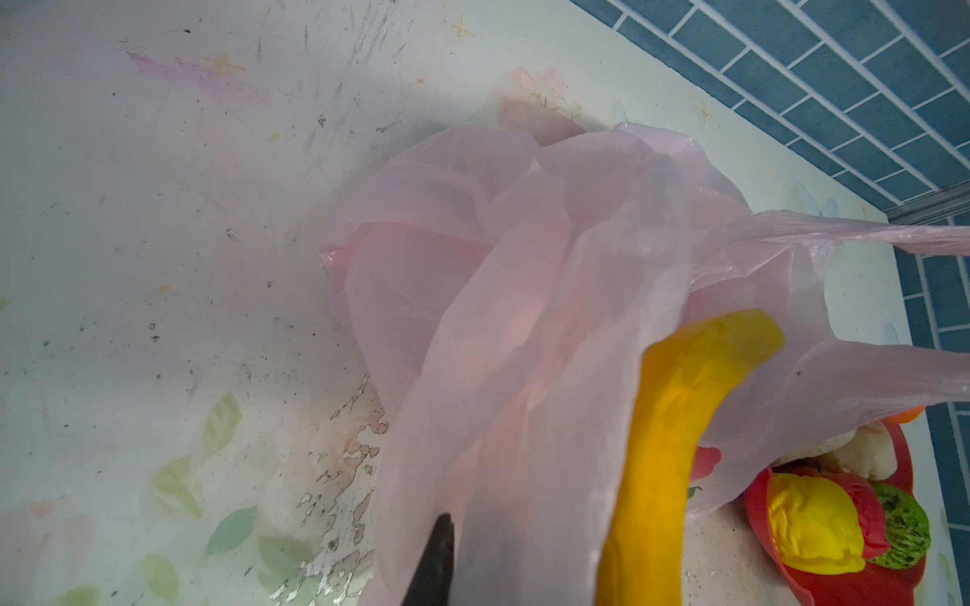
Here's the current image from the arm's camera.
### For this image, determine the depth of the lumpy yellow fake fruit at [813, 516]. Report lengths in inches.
10.1 inches

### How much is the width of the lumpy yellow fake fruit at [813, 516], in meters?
0.065 meters

